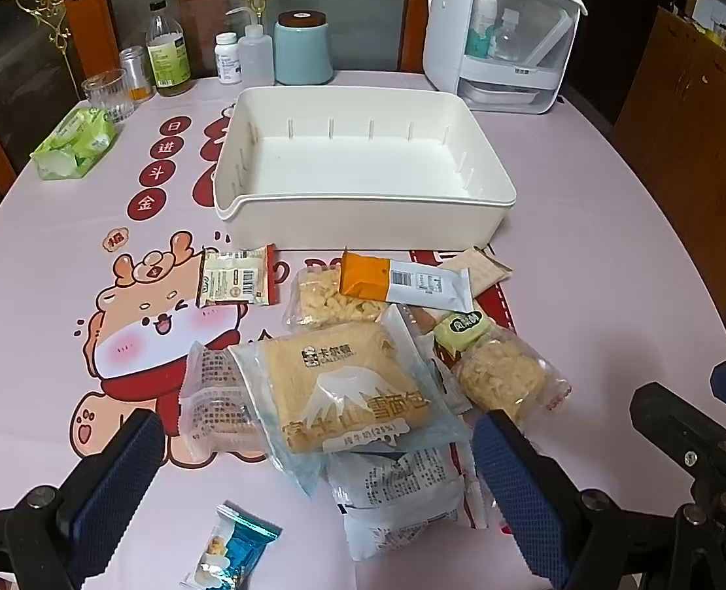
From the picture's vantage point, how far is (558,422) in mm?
342

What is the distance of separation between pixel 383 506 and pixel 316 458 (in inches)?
2.29

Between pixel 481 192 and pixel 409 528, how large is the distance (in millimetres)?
379

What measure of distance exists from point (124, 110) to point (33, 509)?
2.483ft

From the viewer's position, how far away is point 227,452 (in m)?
0.297

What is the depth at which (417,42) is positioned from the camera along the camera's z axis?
705mm

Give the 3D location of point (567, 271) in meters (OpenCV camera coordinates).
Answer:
(0.255, -0.030, 0.455)

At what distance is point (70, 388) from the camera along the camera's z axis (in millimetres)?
304

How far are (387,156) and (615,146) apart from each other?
6.989 feet

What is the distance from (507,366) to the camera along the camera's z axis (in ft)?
1.031

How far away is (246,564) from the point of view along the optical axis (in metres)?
0.235

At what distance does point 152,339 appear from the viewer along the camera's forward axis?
1.139 feet

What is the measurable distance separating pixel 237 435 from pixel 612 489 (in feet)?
1.151

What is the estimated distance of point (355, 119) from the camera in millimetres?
538

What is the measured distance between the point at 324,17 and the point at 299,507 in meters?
0.725

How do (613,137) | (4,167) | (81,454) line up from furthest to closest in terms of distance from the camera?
(613,137) → (4,167) → (81,454)

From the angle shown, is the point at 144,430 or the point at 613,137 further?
the point at 613,137

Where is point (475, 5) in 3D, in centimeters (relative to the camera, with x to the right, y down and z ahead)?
(19.7, -46.1, 50.7)

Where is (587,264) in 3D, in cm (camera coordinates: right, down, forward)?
(29.3, -4.0, 46.7)

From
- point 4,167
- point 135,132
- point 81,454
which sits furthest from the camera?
point 4,167

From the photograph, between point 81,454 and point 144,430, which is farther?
point 81,454

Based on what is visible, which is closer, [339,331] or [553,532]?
[553,532]

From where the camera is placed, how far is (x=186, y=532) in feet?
0.832
